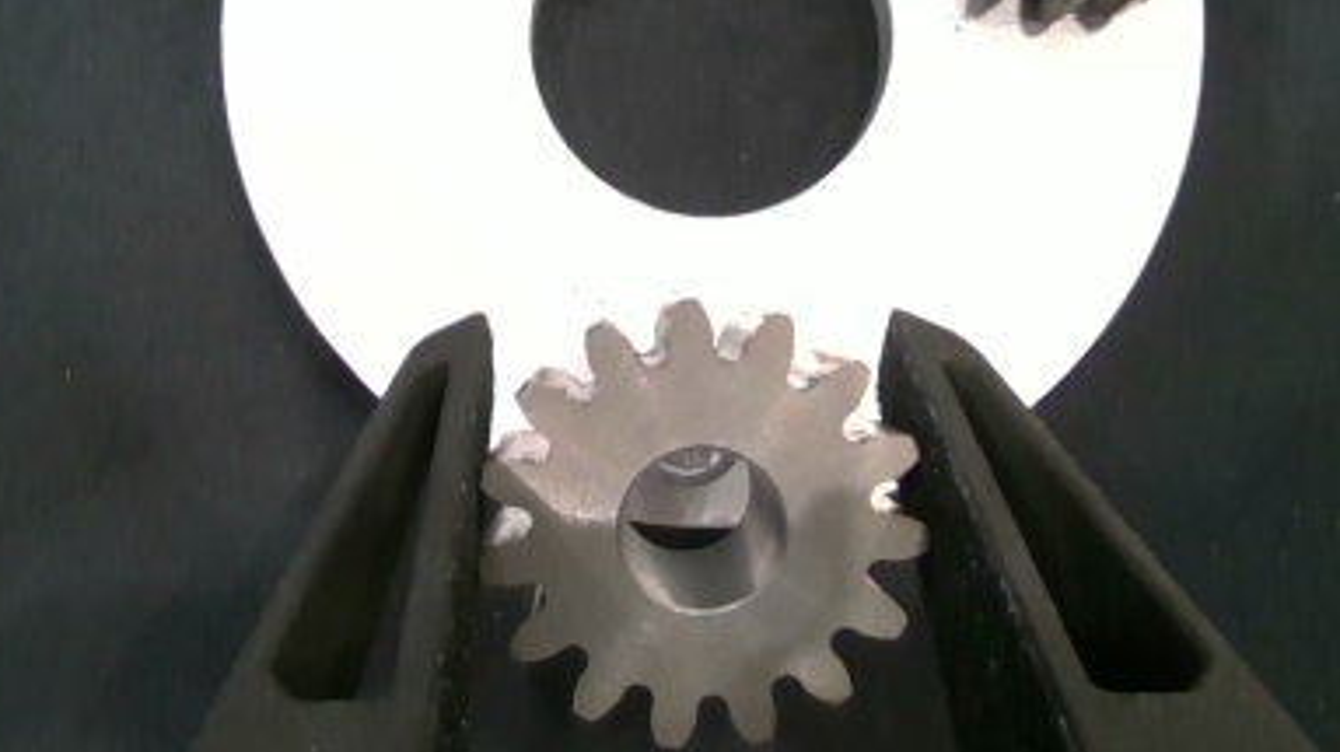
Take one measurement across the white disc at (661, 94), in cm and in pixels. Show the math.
True span ≈ 13.5 cm
Edges: (232, 122), (1199, 59)
Span in the image = √((1199 − 232)² + (122 − 59)²) = 969 px
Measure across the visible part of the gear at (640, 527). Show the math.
True span ≈ 3.5 cm
Edges: (495, 539), (889, 508)
Span in the image = √((889 − 495)² + (539 − 508)²) = 395 px
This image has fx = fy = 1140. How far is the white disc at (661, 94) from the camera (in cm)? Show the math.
Distance from the camera = focal length × true span / span in the image = 1140 × 13.5 / 969 = 15.9 cm
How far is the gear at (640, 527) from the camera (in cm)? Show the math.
Distance from the camera = focal length × true span / span in the image = 1140 × 3.5 / 395 = 10.1 cm
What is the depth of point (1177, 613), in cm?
8.0
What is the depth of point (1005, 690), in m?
0.084
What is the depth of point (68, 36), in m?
0.166
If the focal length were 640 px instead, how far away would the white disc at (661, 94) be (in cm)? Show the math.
Distance from the camera = focal length × true span / span in the image = 640 × 13.5 / 969 = 8.9 cm
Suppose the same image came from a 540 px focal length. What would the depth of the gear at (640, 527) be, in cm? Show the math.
Distance from the camera = focal length × true span / span in the image = 540 × 3.5 / 395 = 4.8 cm
